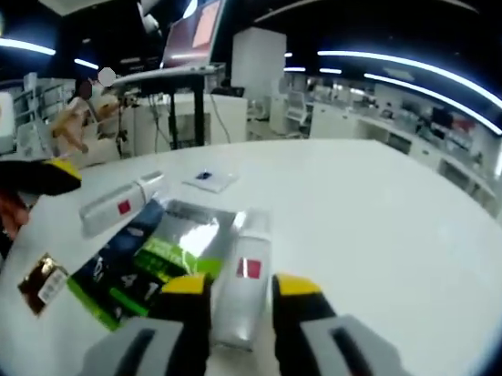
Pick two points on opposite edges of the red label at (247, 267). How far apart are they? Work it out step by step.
True span ≈ 1.5 cm
Opposite edges: (238, 267), (260, 269)
Apparent span = √((260 − 238)² + (269 − 267)²) = 22 px
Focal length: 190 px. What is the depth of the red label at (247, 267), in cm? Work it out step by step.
Distance from the camera = focal length × true span / apparent span = 190 × 1.5 / 22 = 13.0 cm
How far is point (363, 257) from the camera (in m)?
0.161
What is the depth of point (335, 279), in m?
0.142
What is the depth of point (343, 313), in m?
0.112
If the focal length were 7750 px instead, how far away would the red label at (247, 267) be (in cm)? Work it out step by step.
Distance from the camera = focal length × true span / apparent span = 7750 × 1.5 / 22 = 528.4 cm
